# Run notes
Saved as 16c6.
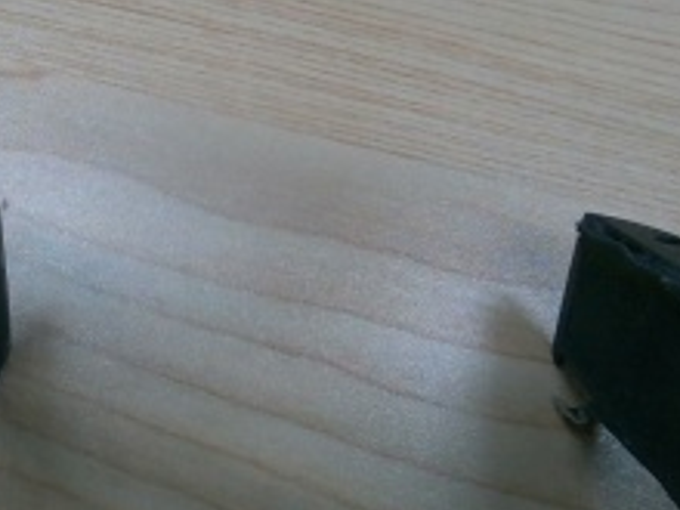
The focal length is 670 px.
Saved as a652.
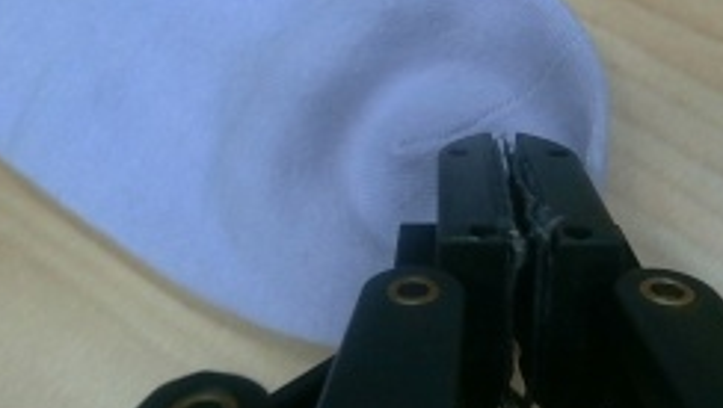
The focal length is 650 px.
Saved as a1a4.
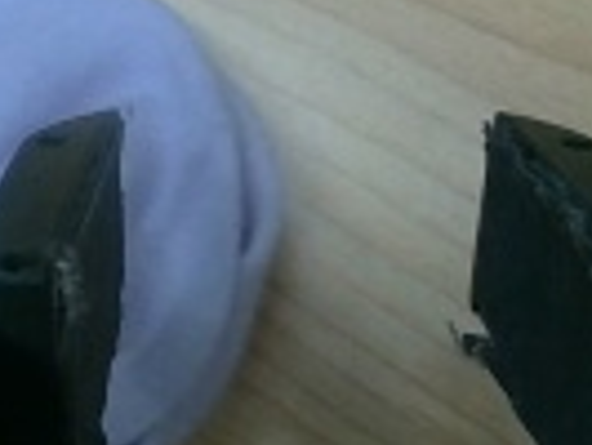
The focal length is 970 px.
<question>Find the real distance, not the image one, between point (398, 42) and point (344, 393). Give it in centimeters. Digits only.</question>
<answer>5.5</answer>
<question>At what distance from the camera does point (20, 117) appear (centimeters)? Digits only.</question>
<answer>12.9</answer>
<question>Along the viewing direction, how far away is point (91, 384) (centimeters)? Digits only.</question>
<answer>7.9</answer>
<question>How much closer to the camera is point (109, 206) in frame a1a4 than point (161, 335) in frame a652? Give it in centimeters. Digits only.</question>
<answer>2.9</answer>
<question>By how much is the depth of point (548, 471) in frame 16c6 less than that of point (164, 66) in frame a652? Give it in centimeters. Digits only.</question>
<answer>3.0</answer>
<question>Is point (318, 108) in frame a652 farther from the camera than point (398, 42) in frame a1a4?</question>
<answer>no</answer>
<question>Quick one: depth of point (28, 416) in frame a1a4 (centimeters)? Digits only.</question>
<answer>7.2</answer>
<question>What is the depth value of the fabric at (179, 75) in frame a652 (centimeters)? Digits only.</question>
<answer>12.4</answer>
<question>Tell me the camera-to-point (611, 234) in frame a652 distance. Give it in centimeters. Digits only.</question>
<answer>7.2</answer>
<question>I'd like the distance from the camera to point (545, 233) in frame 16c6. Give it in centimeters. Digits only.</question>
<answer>11.8</answer>
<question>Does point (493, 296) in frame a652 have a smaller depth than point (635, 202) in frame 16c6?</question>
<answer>yes</answer>
